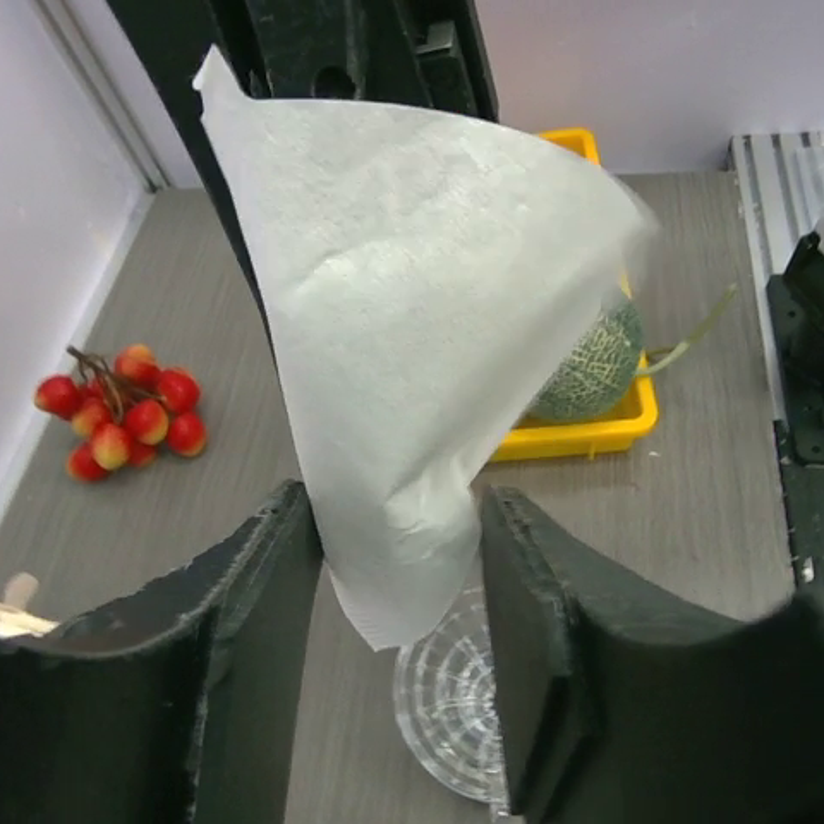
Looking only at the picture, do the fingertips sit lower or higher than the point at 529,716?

higher

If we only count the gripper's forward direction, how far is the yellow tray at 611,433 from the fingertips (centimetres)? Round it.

24 centimetres

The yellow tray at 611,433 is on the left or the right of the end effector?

right

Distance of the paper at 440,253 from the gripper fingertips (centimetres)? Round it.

6 centimetres

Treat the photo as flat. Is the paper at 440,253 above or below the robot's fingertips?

above

